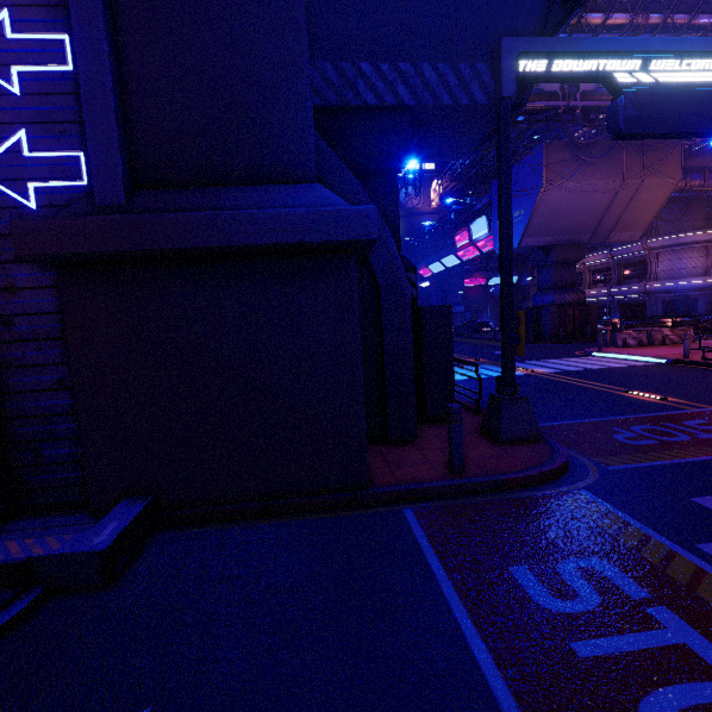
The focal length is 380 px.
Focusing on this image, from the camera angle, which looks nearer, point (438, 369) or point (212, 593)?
point (212, 593)

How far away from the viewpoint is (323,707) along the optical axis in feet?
8.48

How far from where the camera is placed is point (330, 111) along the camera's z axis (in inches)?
340

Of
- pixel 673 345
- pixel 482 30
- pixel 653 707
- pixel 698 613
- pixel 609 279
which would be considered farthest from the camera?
pixel 609 279

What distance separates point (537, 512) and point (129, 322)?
5.95 meters

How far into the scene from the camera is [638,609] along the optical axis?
334 centimetres

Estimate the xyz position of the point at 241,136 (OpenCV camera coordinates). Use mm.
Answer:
(-1624, -3084, 5380)

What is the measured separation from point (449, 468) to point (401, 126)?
7.57 m

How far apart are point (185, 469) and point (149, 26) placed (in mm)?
6023

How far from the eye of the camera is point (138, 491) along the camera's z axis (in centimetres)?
518

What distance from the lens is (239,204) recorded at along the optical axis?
16.8 feet

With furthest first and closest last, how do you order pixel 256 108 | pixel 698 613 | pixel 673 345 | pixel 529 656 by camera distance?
1. pixel 673 345
2. pixel 256 108
3. pixel 698 613
4. pixel 529 656

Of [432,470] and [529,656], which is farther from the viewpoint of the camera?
[432,470]

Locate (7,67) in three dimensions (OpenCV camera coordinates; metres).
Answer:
(-4.54, -3.75, 4.92)

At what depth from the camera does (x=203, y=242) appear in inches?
187

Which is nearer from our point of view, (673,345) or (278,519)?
(278,519)

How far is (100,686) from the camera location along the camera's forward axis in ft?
9.22

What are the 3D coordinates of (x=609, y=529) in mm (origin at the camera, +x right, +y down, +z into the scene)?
(2997, 2062, 4564)

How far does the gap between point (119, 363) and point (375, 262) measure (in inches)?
178

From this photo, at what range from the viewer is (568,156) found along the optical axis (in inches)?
1036

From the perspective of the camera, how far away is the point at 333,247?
5062 mm

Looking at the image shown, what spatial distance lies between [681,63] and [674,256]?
140 feet

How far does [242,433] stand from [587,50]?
894cm
